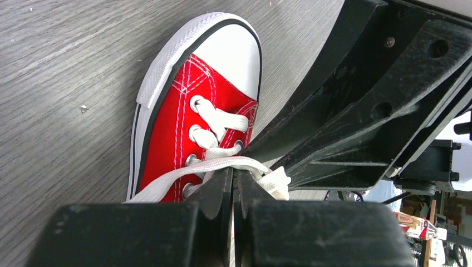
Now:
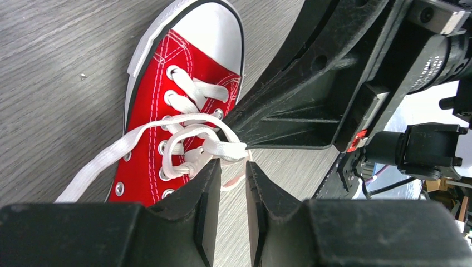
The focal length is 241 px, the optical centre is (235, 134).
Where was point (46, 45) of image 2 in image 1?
[40, 73]
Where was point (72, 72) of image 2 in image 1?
[71, 103]
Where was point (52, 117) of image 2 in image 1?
[45, 160]
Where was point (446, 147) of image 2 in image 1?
[442, 162]
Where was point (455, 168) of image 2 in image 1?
[452, 182]
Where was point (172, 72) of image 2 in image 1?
[196, 103]
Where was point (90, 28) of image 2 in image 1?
[93, 51]
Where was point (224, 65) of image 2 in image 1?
[244, 92]
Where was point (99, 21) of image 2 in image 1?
[104, 43]
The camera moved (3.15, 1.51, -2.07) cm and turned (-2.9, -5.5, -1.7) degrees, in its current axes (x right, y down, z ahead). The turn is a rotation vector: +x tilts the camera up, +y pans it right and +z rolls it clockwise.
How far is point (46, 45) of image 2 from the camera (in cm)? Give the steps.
Match in image 1: (40, 73)
Lens distortion: small
Without the rotation = (40, 73) rotated by (2.9, 5.5, 1.7) degrees = (75, 59)
Shift in x = 75 − 46 = 29 px
Pixels from centre = 75 − 235 = -160 px
Depth = (focal length × move right − pixels from centre × move ahead) / shift = (241 × 3.15 − (-160) × (-2.07)) / 29 = (759.15 − 331.2) / 29 = 427.95 / 29 = 14.8 cm
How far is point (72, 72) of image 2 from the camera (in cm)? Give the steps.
Match in image 1: (71, 103)
Lens distortion: small
Without the rotation = (71, 103) rotated by (2.9, 5.5, 1.7) degrees = (103, 88)
Shift in x = 103 − 72 = 31 px
Pixels from centre = 103 − 235 = -132 px
Depth = (focal length × move right − pixels from centre × move ahead) / shift = (241 × 3.15 − (-132) × (-2.07)) / 31 = (759.15 − 273.24) / 31 = 485.91 / 31 = 15.7 cm
